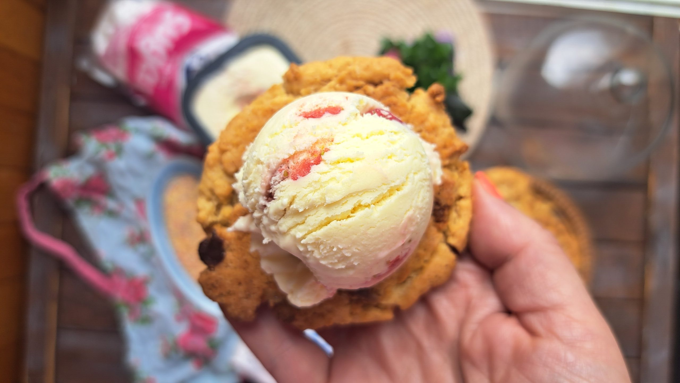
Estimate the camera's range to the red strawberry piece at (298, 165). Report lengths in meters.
Seen from the camera, the red strawberry piece at (298, 165) lies at a depth of 0.169m.
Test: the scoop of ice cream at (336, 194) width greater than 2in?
Yes.
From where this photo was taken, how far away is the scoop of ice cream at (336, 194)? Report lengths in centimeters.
The scoop of ice cream at (336, 194) appears at a camera distance of 16.8cm.
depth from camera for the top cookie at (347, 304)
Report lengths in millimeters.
The top cookie at (347, 304) lies at roughly 204mm from the camera.
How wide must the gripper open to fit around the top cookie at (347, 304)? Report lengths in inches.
The top cookie at (347, 304) measures 4.0in across.
